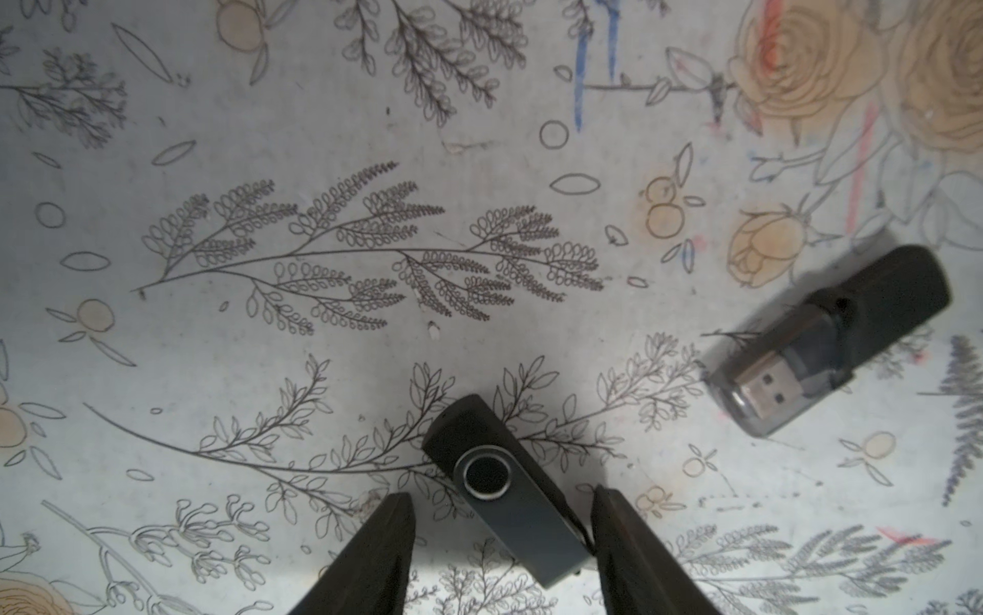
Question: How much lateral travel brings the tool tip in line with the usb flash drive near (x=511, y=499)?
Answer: Right by 0.004 meters.

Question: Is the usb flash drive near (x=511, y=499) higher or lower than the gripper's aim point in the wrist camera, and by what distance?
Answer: Up by 0.010 meters.

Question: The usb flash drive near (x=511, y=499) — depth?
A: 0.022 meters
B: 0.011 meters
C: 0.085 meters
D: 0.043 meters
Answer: C: 0.085 meters

